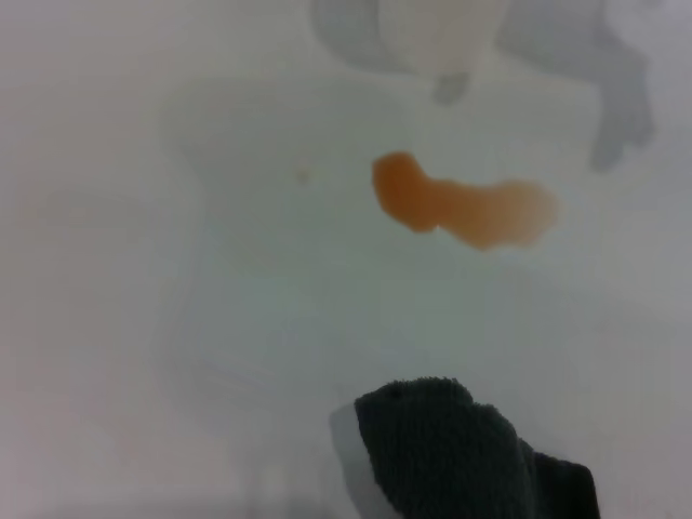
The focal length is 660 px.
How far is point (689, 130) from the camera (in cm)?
30.0
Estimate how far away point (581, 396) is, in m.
0.24
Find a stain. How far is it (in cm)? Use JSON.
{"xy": [513, 211], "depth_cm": 27.0}
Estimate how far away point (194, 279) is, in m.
0.24
